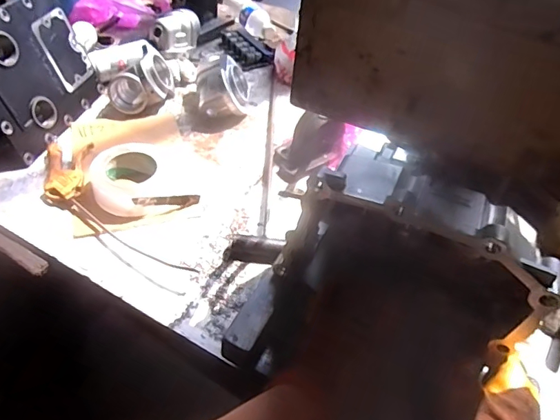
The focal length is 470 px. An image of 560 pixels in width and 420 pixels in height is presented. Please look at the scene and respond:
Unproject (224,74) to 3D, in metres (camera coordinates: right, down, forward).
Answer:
(-0.098, -0.238, 0.810)

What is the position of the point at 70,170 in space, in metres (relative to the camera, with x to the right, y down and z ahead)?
(-0.327, -0.061, 0.705)

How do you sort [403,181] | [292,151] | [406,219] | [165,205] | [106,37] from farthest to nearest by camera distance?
[106,37] > [292,151] > [165,205] > [403,181] > [406,219]

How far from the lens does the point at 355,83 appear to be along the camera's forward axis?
0.944 ft

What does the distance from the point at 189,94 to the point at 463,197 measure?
634 millimetres

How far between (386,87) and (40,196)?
597 mm

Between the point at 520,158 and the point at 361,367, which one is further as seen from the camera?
the point at 361,367

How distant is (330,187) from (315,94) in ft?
0.449

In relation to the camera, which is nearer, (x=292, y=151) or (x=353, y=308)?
(x=353, y=308)

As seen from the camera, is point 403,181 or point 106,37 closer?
point 403,181

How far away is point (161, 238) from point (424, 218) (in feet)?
1.260

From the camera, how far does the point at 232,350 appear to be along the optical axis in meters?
0.509

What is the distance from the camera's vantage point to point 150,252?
0.634 m

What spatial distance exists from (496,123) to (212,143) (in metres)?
0.612

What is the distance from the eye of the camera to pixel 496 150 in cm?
28.1

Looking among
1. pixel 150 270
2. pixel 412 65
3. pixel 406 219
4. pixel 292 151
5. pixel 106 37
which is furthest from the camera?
pixel 106 37

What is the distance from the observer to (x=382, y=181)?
46.0 cm

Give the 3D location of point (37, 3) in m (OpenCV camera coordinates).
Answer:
(-0.410, -0.348, 0.753)

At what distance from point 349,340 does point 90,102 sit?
26.20 inches

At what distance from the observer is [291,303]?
0.521 metres

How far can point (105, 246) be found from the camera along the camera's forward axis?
0.631m

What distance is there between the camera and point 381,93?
28.6 cm

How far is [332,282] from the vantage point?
52.4 cm
